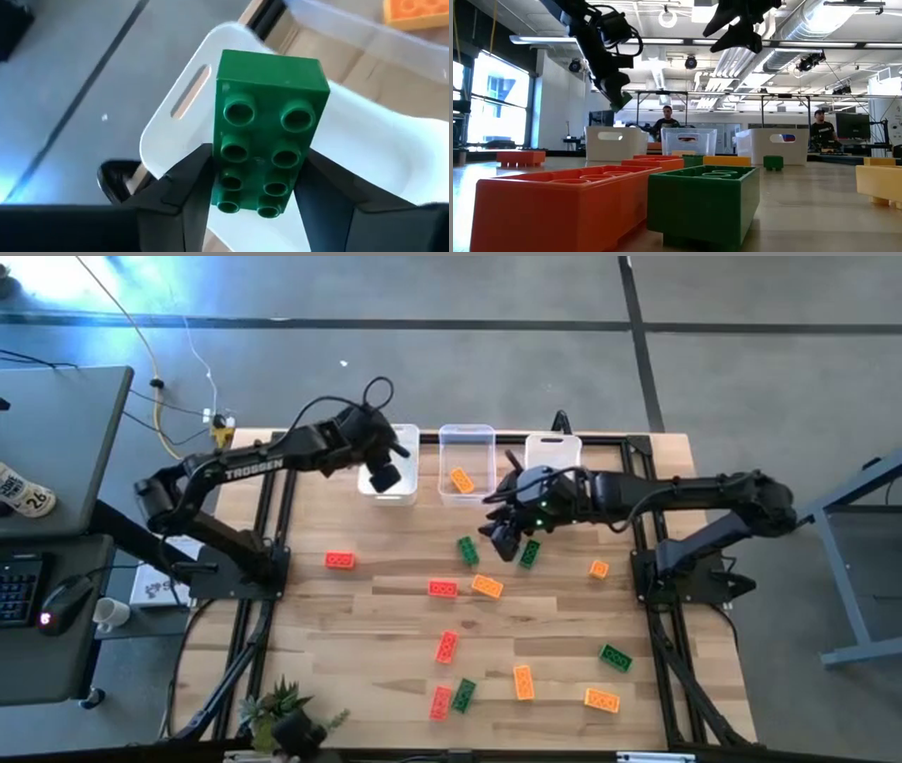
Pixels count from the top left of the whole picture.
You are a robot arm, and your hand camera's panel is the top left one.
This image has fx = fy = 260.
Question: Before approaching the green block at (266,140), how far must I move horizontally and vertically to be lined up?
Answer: right: 0.2 cm, then up: 1.9 cm

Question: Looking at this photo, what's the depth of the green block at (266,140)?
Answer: 8.1 cm

